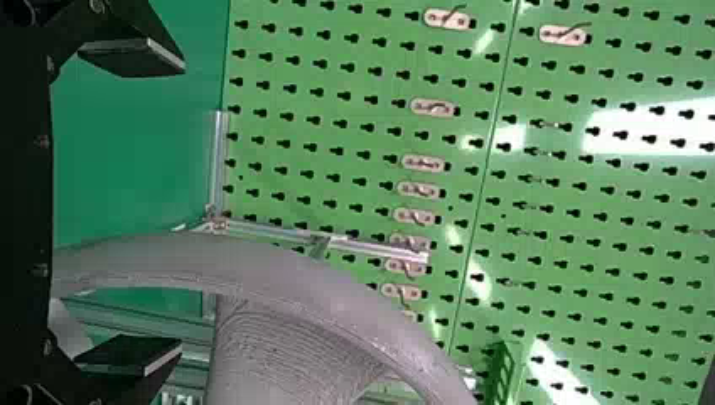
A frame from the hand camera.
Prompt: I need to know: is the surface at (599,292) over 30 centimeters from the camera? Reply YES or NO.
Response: YES.

